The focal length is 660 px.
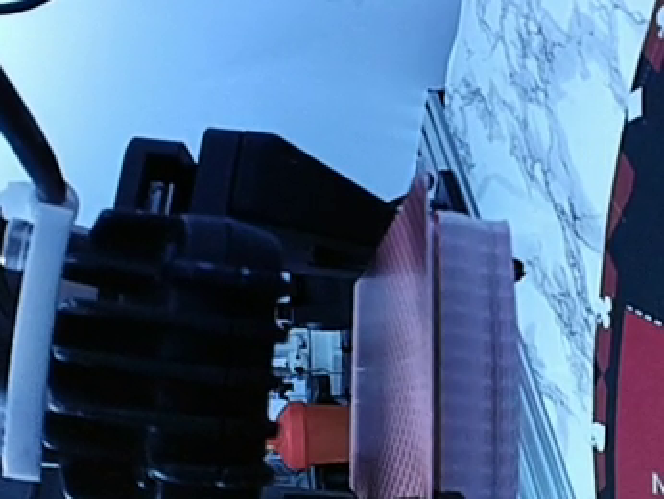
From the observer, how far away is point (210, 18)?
1.977 ft

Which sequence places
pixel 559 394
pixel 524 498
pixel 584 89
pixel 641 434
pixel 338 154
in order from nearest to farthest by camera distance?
1. pixel 641 434
2. pixel 584 89
3. pixel 559 394
4. pixel 524 498
5. pixel 338 154

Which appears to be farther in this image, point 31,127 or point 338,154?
point 338,154

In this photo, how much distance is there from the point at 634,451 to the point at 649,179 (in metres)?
0.115

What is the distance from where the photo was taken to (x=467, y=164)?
51.4 centimetres

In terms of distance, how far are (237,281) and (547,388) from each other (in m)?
0.323

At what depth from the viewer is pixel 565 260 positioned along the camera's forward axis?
0.332 meters

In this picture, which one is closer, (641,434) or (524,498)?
(641,434)

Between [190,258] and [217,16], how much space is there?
58.8 centimetres

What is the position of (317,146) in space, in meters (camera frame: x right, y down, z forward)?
(-0.016, -0.112, 0.719)

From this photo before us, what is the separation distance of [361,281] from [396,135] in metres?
0.555

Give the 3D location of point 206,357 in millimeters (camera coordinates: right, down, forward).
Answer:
(-13, 11, 66)

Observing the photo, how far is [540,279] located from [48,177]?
0.326 m

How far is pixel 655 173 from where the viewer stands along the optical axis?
0.777 ft

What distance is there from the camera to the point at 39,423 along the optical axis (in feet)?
0.247

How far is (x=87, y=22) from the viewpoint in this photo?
59.8cm

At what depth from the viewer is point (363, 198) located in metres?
0.161

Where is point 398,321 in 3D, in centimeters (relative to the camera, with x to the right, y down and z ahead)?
(1.3, 1.5, 13.4)

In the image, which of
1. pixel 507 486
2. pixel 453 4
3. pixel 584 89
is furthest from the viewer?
pixel 453 4

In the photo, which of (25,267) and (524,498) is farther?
(524,498)

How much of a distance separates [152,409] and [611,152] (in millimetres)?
263

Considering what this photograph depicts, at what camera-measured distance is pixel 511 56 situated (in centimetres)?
40.8

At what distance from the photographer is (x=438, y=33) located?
61.5 cm
